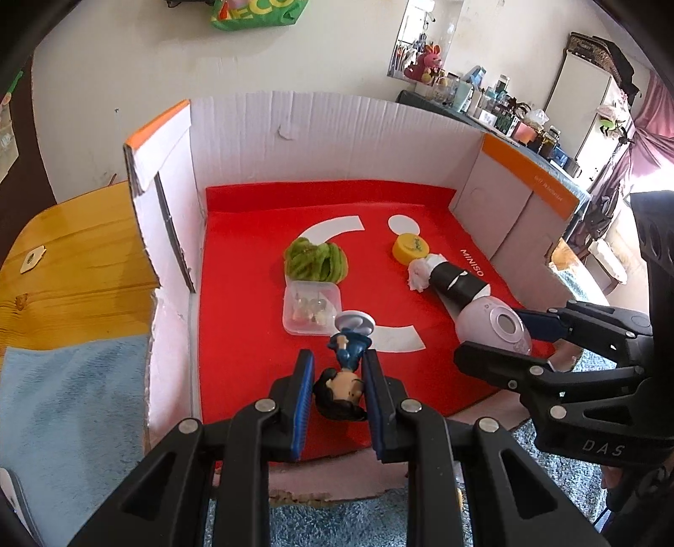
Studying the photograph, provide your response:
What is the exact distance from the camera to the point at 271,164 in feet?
0.61

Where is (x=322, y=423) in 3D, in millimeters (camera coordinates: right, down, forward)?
(-7, 65, 115)

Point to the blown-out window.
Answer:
[651, 185]

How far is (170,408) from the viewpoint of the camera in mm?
84

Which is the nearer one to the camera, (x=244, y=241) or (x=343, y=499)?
(x=343, y=499)

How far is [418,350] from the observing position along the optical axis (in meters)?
0.15

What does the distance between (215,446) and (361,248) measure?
0.17 metres

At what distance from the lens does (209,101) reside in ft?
0.42

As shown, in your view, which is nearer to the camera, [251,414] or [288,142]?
[251,414]

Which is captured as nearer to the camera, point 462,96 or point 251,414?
point 251,414

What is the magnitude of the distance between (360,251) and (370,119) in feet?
0.37

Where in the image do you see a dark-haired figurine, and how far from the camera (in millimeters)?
[342,381], 104 millimeters

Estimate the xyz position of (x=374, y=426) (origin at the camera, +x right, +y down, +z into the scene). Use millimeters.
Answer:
(12, 44, 77)

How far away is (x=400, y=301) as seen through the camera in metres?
0.18

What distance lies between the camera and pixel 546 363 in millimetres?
86

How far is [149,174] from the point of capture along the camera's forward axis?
7.7cm

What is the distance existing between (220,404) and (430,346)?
0.13m

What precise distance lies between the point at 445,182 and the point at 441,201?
0.02 meters

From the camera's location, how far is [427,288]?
0.19 metres
